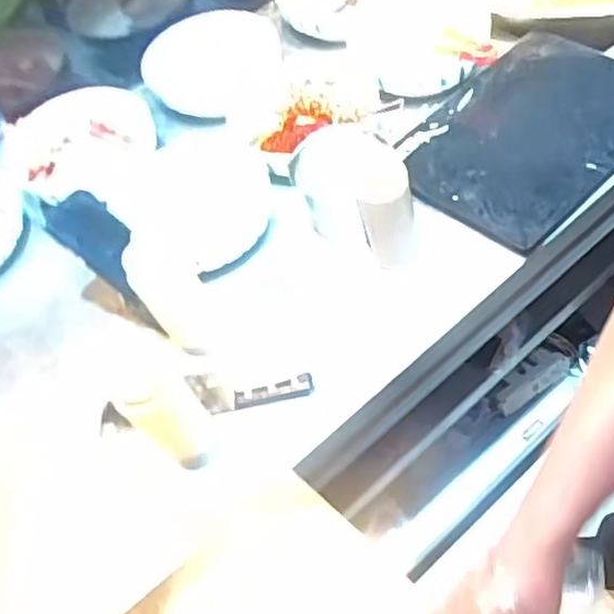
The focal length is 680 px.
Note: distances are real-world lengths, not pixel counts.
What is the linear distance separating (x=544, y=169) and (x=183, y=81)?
0.637 m

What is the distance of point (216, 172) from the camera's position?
3.933 feet

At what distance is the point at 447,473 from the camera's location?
1328 mm

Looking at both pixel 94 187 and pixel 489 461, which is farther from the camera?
pixel 489 461

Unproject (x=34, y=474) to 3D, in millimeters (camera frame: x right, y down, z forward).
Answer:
(-340, 226, 949)

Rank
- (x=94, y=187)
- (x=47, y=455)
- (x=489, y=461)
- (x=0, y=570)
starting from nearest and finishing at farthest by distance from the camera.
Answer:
(x=0, y=570) < (x=47, y=455) < (x=94, y=187) < (x=489, y=461)

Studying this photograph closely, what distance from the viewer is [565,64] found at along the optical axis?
110.9 centimetres

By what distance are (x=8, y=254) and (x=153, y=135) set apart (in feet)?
0.966

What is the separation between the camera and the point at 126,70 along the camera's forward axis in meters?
1.422

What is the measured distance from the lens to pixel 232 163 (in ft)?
3.924

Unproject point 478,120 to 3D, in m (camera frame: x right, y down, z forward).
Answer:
(0.273, -0.280, 1.075)

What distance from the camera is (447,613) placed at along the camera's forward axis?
38.5 cm

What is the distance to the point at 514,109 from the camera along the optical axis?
106.0 centimetres

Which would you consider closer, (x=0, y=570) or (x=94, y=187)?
(x=0, y=570)

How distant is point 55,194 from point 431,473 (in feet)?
2.622

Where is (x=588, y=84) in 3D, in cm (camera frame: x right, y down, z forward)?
(44.2, -34.1, 105.8)

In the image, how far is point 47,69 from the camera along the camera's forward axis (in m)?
1.413

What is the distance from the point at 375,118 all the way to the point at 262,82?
0.254 metres

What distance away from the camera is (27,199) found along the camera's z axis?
116.5 centimetres

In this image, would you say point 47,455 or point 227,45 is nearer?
point 47,455

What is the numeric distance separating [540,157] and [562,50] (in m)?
0.266

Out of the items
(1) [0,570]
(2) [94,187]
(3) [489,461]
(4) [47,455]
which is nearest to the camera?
(1) [0,570]

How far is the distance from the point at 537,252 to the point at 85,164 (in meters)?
0.713
